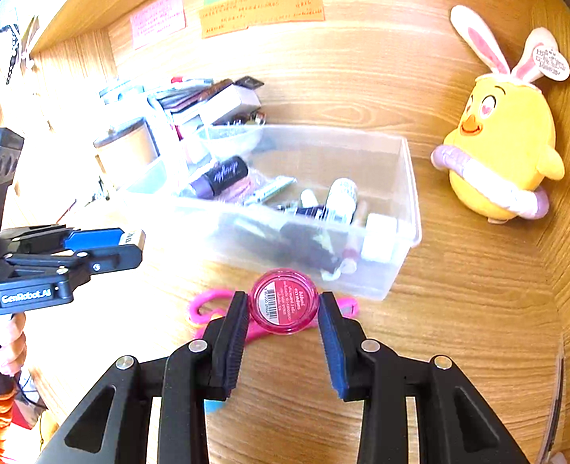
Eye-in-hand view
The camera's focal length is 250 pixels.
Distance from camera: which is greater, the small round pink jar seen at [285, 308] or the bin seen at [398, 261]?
bin
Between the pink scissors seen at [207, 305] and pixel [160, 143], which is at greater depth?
pixel [160, 143]
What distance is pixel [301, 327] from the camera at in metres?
0.112
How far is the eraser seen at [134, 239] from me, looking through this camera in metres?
0.170
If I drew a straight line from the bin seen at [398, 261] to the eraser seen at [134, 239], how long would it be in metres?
0.193
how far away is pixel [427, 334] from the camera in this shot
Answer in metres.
0.151
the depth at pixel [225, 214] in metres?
0.165
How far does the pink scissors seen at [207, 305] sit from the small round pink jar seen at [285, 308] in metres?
0.104
